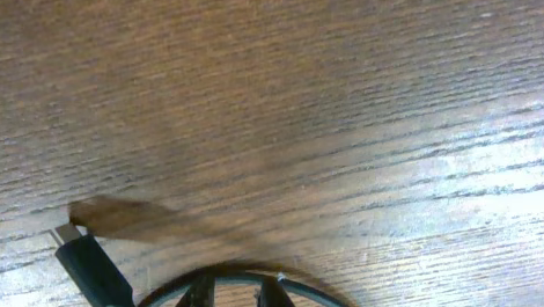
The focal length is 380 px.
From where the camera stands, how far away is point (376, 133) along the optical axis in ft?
0.39

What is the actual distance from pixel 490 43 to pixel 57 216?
0.462 feet

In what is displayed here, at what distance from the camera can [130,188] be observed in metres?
0.11

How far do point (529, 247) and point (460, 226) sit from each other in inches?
1.20

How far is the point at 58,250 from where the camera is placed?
0.342ft

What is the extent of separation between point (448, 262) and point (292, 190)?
6.6cm

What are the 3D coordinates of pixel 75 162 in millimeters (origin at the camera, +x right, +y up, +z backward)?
(-59, -3, -109)

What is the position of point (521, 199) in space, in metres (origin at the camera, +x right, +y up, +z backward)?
(0.085, -0.016, -0.134)

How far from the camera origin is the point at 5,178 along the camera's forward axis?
0.352 feet

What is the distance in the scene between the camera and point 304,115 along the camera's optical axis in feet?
0.37

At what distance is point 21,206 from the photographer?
0.11 m

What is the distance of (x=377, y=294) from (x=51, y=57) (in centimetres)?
13.3

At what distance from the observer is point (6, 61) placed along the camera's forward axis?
0.10 metres

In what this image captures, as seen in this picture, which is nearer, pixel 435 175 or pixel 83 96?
pixel 83 96

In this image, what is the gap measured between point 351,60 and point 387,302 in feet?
0.30

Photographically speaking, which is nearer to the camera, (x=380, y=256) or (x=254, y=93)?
(x=254, y=93)

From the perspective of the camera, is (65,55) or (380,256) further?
(380,256)

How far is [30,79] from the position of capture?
99 mm

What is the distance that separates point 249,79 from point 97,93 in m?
0.04

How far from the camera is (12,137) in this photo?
104 mm

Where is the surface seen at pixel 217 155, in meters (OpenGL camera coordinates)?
(-0.017, -0.001, -0.114)
